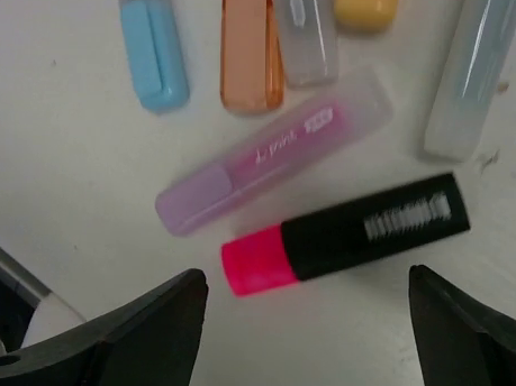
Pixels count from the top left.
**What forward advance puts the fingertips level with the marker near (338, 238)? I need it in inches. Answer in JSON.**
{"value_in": 1.0}

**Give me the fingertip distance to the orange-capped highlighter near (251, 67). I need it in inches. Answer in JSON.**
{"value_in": 3.5}

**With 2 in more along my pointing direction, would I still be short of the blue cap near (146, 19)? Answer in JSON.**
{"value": true}

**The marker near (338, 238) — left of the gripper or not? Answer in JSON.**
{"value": false}

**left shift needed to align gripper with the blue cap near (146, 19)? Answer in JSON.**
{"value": true}

